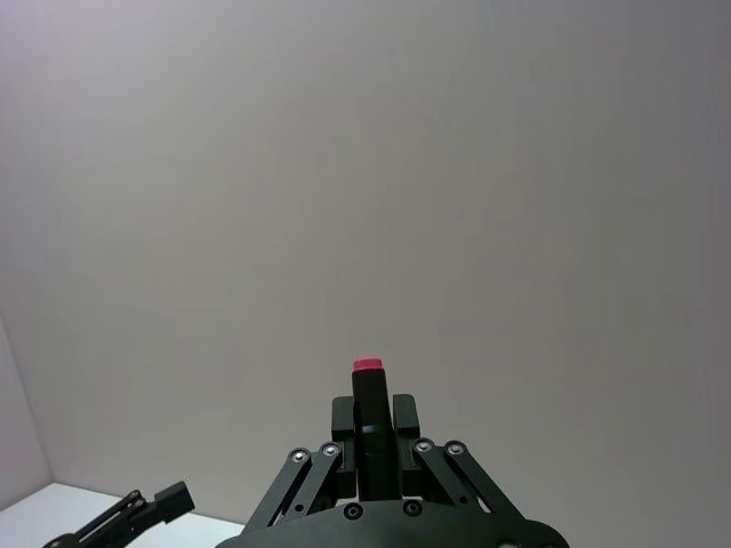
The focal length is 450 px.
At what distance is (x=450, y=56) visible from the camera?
12.14 inches

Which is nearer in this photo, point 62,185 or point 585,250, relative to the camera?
point 585,250

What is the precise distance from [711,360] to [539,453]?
13.4 centimetres

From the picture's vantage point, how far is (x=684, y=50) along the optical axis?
245mm

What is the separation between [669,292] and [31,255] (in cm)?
77.9

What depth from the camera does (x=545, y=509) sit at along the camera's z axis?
0.35 metres

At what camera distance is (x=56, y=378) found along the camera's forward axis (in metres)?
0.70

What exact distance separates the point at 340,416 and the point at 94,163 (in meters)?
0.53

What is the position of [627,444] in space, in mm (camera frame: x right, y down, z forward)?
(183, 118, 307)

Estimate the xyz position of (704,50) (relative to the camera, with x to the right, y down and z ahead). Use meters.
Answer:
(0.184, -0.121, 0.241)

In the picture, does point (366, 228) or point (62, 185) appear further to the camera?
point (62, 185)

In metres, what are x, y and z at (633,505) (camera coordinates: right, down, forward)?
(0.191, 0.163, 0.315)

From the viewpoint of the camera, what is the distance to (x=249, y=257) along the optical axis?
44.5 centimetres

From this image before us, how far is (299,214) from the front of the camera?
0.40 m

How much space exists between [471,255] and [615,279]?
95 millimetres

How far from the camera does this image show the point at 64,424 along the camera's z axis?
72.4 cm

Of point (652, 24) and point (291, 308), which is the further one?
point (291, 308)

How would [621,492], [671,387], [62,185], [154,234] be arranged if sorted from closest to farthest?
[671,387] → [621,492] → [154,234] → [62,185]

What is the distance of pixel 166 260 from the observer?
507 mm

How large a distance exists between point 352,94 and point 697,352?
296mm

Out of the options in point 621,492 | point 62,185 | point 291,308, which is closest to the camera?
point 621,492

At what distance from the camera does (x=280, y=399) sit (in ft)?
1.53

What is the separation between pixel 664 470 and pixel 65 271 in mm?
703
